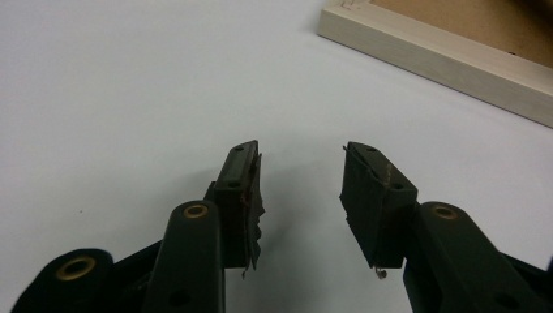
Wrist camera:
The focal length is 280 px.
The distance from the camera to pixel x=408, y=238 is 0.074m.
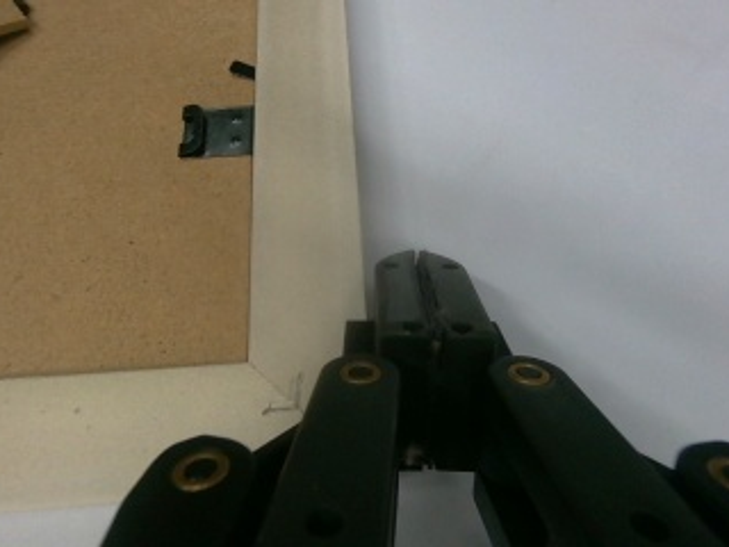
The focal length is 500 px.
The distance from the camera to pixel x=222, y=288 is 0.114m.
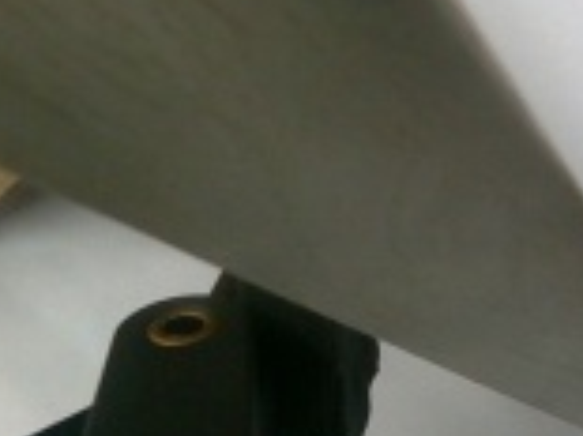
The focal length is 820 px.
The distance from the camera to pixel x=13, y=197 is 0.257m.
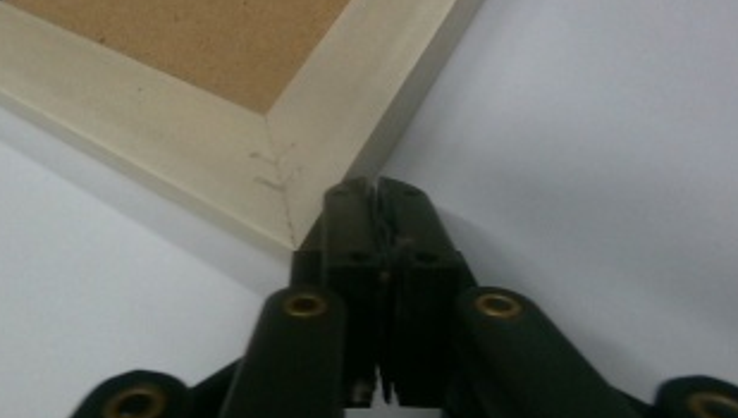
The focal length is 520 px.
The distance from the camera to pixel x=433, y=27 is 0.118m.
